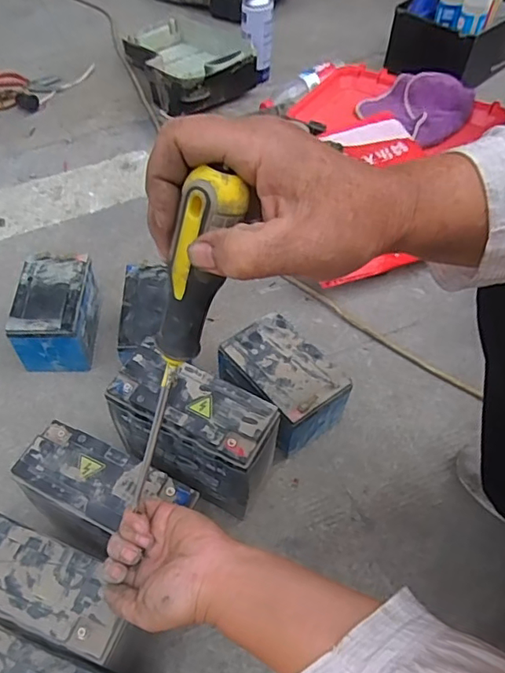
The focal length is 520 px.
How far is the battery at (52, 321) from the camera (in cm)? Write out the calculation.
Edges: (50, 255), (50, 372)
True span ≈ 17.9 cm
Apparent span = 372 − 255 = 117 px
Depth = focal length × true span / apparent span = 520 × 17.9 / 117 = 79.6 cm
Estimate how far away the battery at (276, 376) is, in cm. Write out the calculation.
Edges: (245, 327), (328, 430)
True span ≈ 17.6 cm
Apparent span = √((328 − 245)² + (430 − 327)²) = 132 px
Depth = focal length × true span / apparent span = 520 × 17.6 / 132 = 69.3 cm
